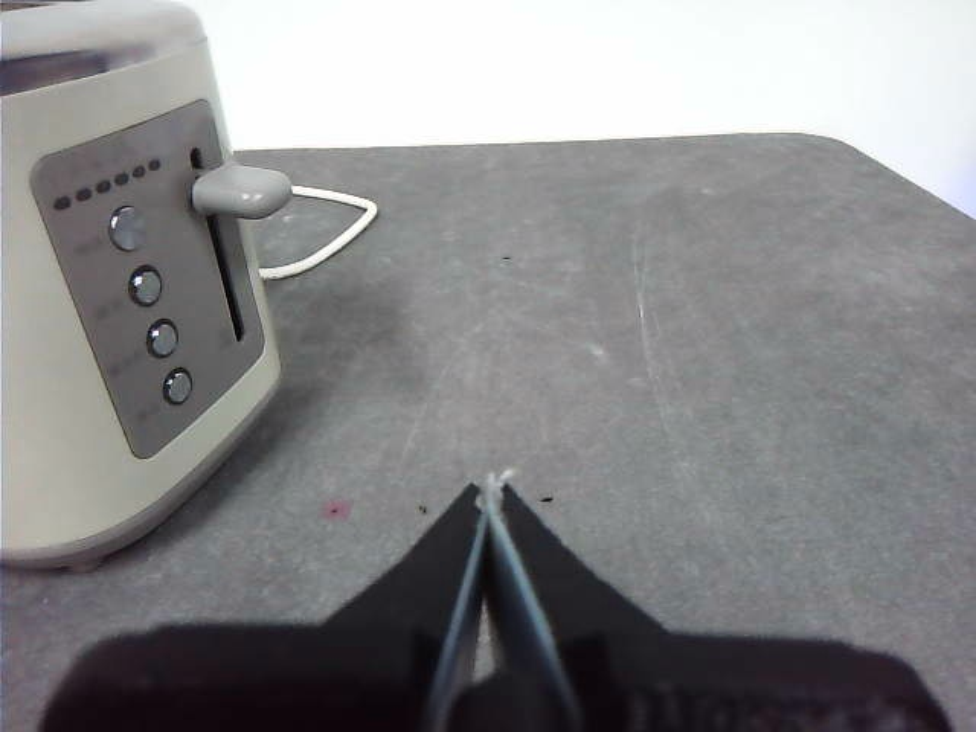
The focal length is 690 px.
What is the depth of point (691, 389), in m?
0.352
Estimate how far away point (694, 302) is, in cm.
42.9
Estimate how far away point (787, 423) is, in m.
0.327
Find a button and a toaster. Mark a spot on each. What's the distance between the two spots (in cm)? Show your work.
Button: pixel (127, 224), depth ~ 22.0 cm
Toaster: pixel (141, 351), depth ~ 23.5 cm
Gap across the image ~ 4.0 cm
Depth gap = 23.5 - 22.0 = 1.5 cm
Distance = sqrt(gap across the image**2 + depth gap**2) = sqrt(4.0**2 + 1.5**2) = 4.3 cm
